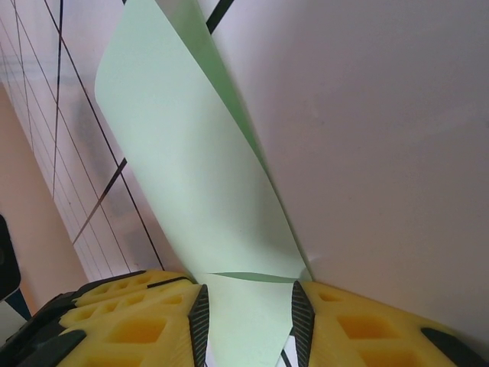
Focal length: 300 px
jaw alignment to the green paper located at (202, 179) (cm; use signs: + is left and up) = [1.8, 2.2]
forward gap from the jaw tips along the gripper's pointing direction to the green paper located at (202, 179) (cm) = 3.9
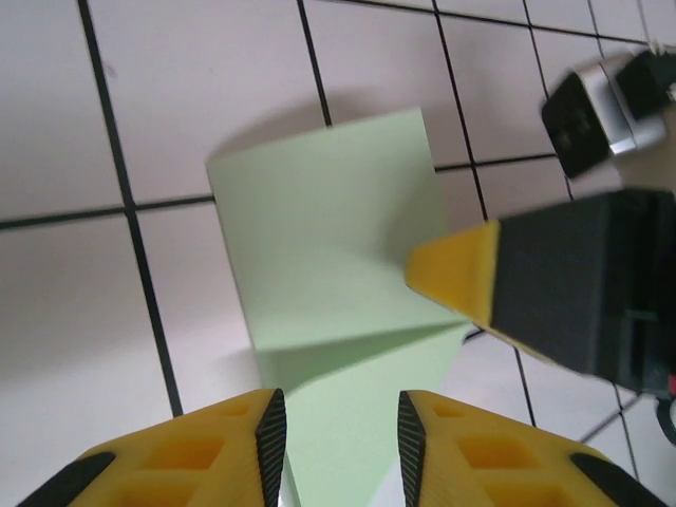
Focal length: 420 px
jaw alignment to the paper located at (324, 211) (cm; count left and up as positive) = [0.7, 0.4]
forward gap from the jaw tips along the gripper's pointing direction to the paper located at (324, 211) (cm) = 11.5
